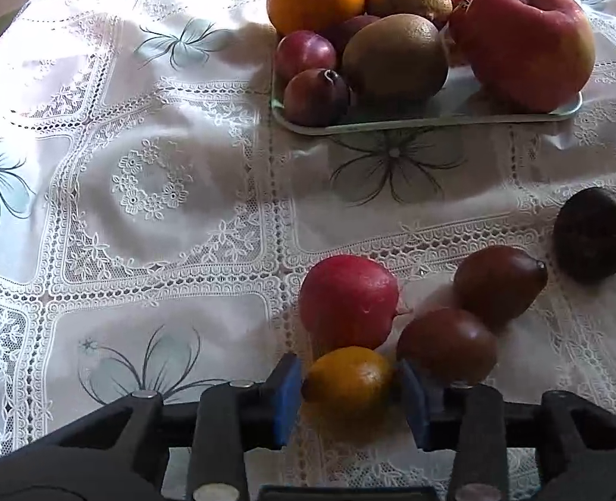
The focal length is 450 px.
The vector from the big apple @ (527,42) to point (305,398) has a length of nineteen centimetres.
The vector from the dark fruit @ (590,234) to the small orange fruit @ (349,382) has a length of thirteen centimetres.
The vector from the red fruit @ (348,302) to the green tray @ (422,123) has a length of eleven centimetres.
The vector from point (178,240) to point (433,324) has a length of fourteen centimetres.
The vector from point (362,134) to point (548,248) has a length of eleven centimetres.
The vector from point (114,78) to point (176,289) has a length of seventeen centimetres.
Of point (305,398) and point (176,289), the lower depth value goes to point (305,398).
